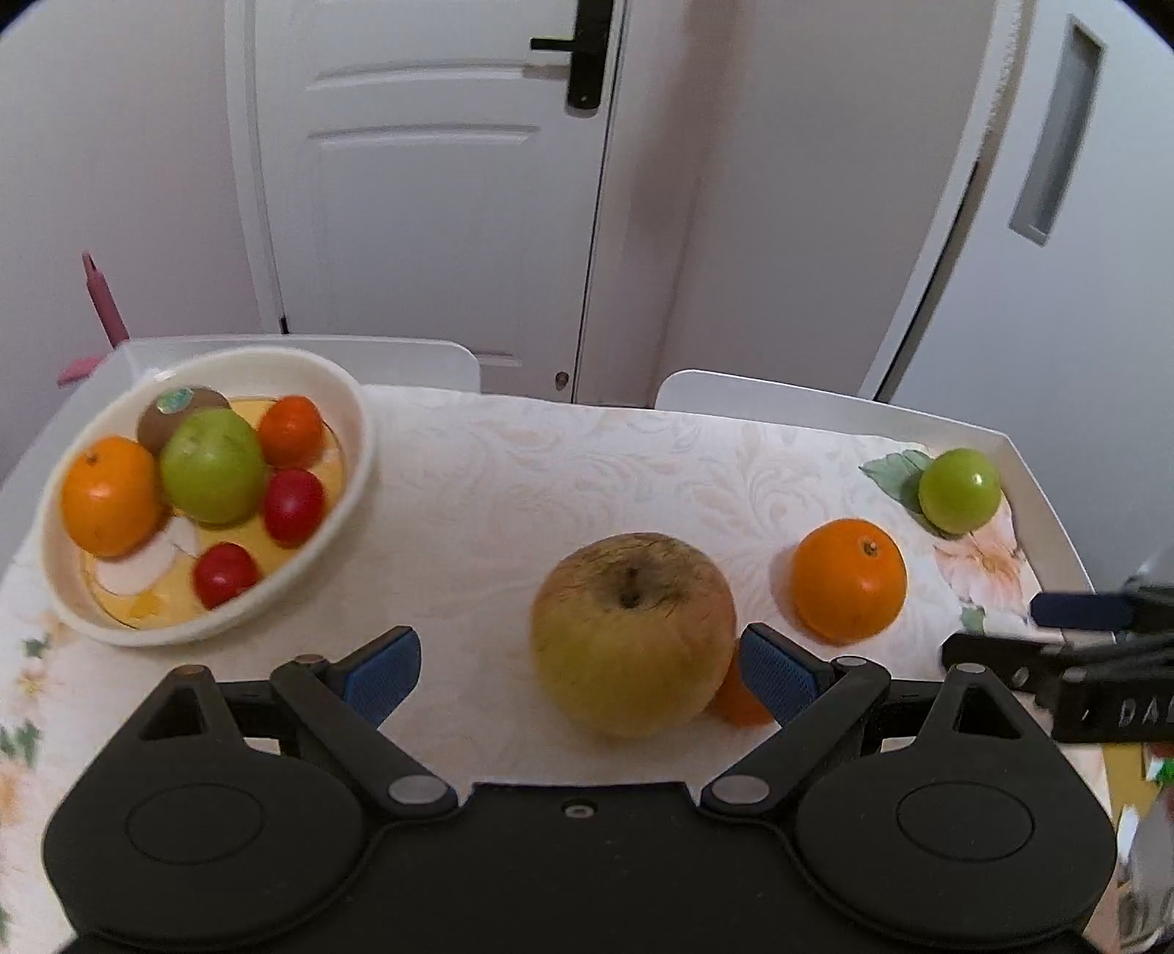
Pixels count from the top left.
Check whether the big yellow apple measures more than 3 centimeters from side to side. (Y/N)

Y

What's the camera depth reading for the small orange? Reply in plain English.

Relative to the camera, the small orange sits at a depth of 18.7 centimeters.

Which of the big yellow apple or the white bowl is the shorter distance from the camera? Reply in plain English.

When the big yellow apple and the white bowl are compared by distance to the camera, the closer is the big yellow apple.

